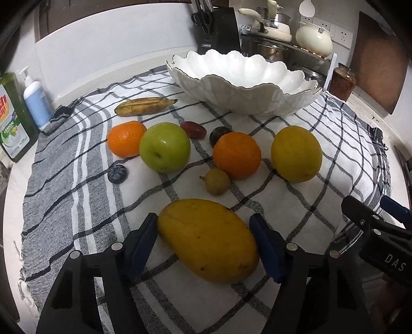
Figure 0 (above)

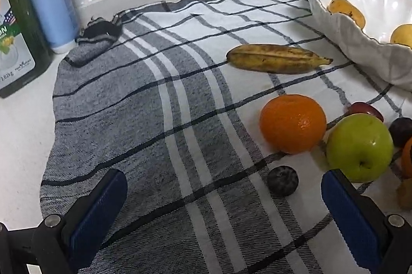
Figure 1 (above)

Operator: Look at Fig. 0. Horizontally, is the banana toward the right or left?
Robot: left
